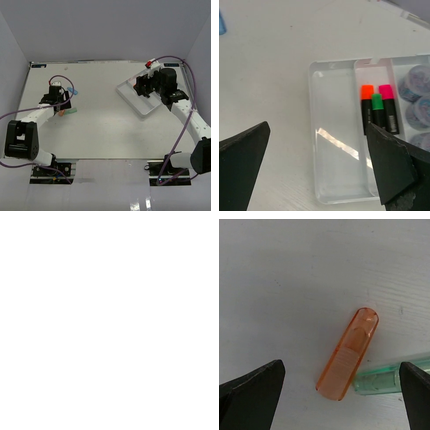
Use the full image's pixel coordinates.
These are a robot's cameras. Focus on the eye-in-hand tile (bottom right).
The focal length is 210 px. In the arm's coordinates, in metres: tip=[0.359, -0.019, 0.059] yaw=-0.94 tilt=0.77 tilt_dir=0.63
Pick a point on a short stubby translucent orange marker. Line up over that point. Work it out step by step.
Short stubby translucent orange marker: pixel (348, 353)
Where the gripper would land: (342, 358)
Offset right in the picture ≈ 0.005 m
Offset up in the picture ≈ 0.004 m
Picture right, in the arm's axes = (cos(yaw), sin(yaw)) = (cos(-0.94), sin(-0.94)) = (0.590, -0.808)
Picture up, in the arm's axes = (-sin(yaw), cos(yaw)) = (0.808, 0.590)
Move = offset right · picture right + offset up · picture up = 0.005 · (0.590, -0.808) + 0.004 · (0.808, 0.590) = (0.006, -0.002) m
New position = tip + move = (0.359, -0.019) + (0.006, -0.002) = (0.365, -0.021) m
Distance to move = √(0.006² + (-0.002)²) = 0.006 m
Already lined up (within 0.02 m)? 0.006 < 0.02, so yes
